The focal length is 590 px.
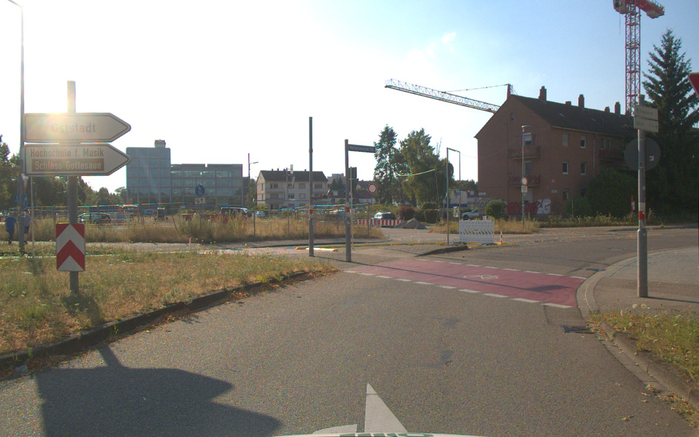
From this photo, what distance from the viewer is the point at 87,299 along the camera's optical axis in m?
8.39

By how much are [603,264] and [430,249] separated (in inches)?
243

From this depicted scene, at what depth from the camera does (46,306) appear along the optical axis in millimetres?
7848

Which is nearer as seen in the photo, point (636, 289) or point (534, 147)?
point (636, 289)

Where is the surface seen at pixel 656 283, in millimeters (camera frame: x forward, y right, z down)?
(11941, 6115, 1334)

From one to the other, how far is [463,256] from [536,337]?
11.5 meters

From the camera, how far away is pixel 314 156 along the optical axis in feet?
67.6

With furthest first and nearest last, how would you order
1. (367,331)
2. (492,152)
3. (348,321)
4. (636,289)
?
(492,152), (636,289), (348,321), (367,331)

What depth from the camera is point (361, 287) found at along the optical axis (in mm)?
11650

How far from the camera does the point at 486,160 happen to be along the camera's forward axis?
215ft

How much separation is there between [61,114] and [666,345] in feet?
30.7

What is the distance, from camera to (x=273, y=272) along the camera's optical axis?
41.4 feet

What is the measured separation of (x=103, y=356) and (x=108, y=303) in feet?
7.01

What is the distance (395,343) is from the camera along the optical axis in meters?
6.79

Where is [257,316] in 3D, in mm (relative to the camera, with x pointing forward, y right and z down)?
(8574, -1428, 1408)

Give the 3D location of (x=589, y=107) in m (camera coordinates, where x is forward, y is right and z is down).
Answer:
(71.84, 28.65, -12.49)

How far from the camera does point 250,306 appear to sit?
30.7ft

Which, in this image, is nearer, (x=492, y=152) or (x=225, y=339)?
(x=225, y=339)

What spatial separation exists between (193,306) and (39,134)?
3764 millimetres

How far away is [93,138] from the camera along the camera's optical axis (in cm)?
968

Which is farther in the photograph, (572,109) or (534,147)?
(572,109)

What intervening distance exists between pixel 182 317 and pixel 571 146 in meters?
59.1

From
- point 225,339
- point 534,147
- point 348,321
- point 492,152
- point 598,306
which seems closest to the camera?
point 225,339
